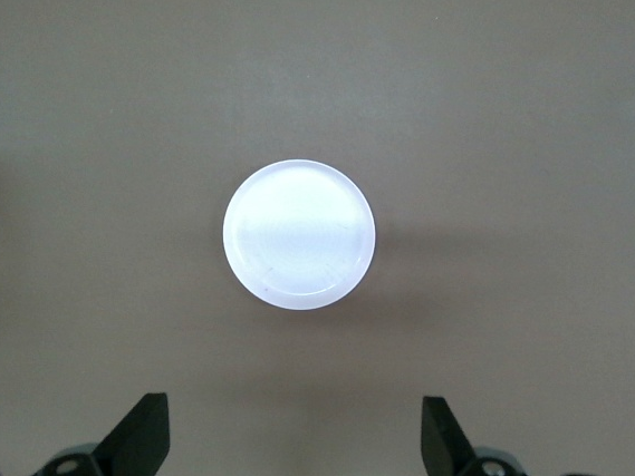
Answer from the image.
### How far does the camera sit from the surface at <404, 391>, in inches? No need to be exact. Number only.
22

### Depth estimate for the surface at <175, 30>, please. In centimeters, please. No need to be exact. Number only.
51

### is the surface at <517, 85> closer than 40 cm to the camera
No.

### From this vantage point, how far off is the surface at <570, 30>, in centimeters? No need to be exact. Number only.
49

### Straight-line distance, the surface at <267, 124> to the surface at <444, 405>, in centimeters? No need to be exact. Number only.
44

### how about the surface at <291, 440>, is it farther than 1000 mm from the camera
No.

